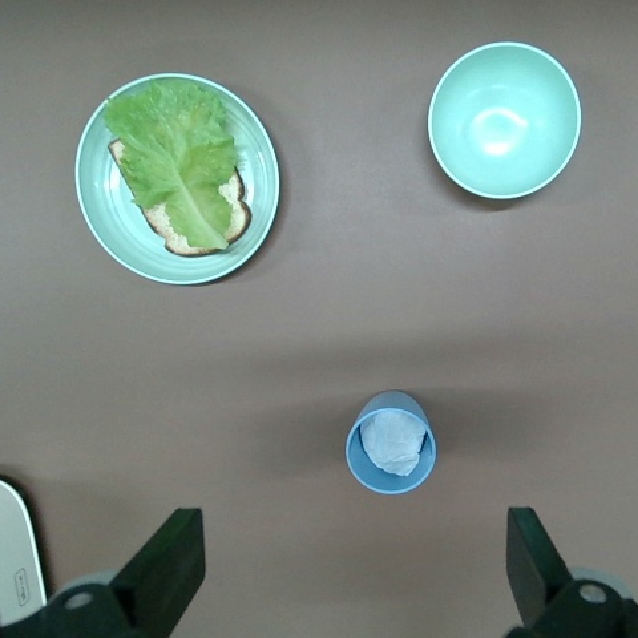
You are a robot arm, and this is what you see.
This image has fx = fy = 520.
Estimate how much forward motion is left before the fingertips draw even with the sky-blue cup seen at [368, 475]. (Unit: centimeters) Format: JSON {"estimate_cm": 30.1}
